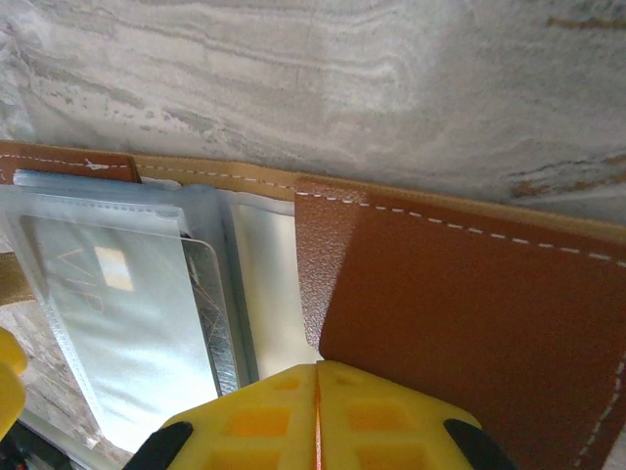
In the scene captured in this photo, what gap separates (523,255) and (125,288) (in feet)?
0.270

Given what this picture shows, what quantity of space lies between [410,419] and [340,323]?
2.2cm

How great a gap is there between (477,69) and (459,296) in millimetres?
35

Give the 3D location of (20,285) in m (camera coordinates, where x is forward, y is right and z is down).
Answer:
(0.137, -0.107, 0.018)

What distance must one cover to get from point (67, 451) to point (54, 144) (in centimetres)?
27.1

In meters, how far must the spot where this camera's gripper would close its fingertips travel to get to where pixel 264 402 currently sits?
0.025

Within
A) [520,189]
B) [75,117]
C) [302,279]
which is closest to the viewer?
[520,189]

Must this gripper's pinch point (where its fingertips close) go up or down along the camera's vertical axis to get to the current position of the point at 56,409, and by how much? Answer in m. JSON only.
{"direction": "down", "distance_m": 0.076}

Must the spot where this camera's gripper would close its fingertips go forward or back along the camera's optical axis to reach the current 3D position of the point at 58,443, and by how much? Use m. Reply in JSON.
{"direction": "forward", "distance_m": 0.188}

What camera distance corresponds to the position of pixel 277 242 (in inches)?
3.23

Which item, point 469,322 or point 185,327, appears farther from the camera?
point 185,327

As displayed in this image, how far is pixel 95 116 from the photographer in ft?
0.317

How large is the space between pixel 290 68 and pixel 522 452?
0.266 feet

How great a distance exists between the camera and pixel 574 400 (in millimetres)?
61

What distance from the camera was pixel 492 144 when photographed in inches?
2.21

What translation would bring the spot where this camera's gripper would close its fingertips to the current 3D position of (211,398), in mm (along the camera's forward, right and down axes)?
(4, -27, 6)

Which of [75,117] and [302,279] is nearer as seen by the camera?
[302,279]

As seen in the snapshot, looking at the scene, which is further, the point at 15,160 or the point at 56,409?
the point at 56,409

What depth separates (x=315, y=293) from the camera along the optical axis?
79 millimetres

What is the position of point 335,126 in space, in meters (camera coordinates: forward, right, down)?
(0.067, 0.004, -0.019)

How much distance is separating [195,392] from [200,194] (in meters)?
0.053

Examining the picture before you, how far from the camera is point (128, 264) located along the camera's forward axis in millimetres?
85

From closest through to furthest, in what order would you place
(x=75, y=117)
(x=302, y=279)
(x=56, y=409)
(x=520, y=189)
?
(x=520, y=189)
(x=302, y=279)
(x=75, y=117)
(x=56, y=409)

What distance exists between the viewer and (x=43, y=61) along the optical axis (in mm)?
97

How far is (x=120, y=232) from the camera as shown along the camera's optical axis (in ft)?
0.266

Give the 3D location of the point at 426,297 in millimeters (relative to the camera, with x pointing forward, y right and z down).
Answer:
(66, 20, 11)

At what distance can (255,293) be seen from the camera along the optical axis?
0.302ft
